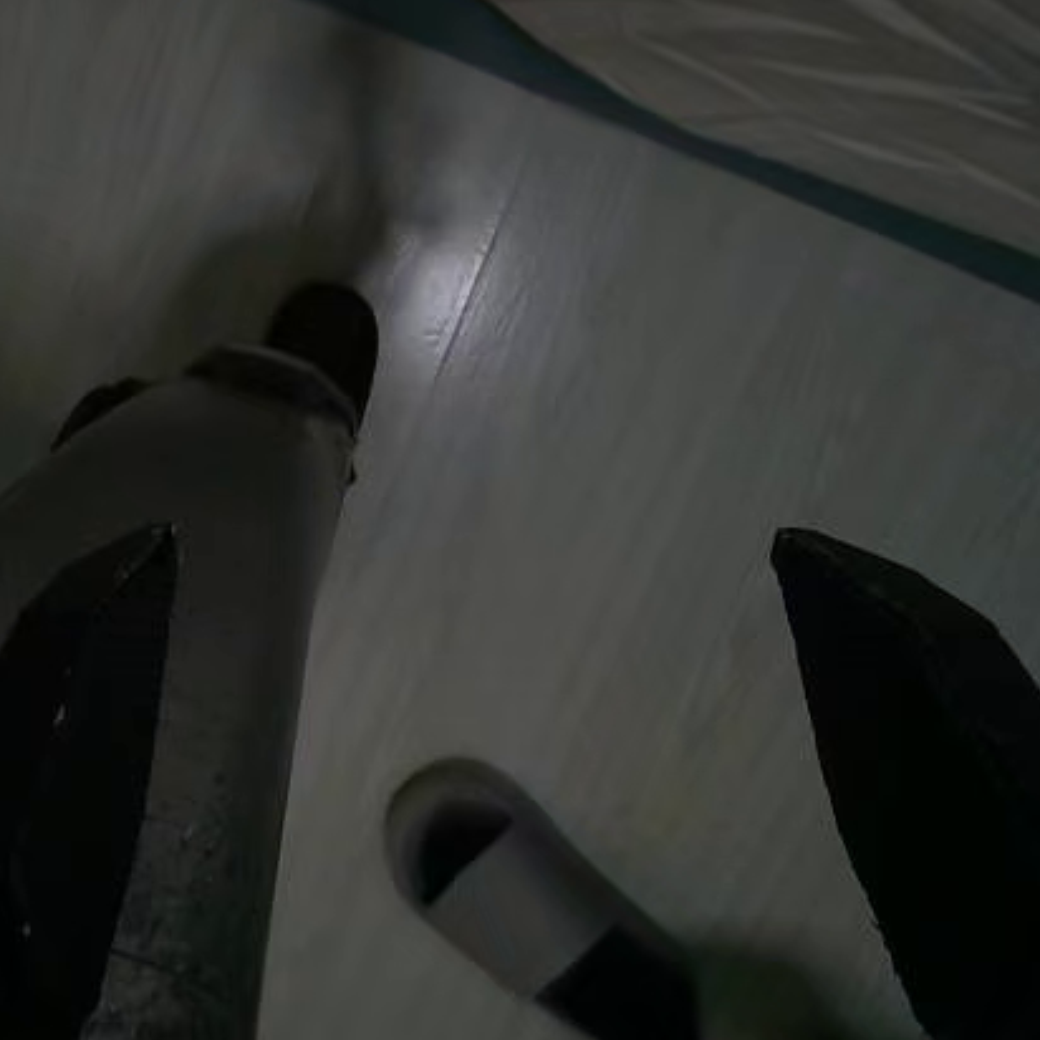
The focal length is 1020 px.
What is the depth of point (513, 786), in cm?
67.5
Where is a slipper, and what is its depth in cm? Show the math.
Position in the image: (511, 877)
Edge pixels: (490, 976), (595, 867)
Size in the image = √((595 − 490)² + (976 − 867)²) = 151 px
Physical size ≈ 10.3 cm
Distance from the camera = focal length × physical size / size in the image = 1020 × 10.3 / 151 = 69.6 cm
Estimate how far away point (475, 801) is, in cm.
67.0
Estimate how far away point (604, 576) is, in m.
0.641
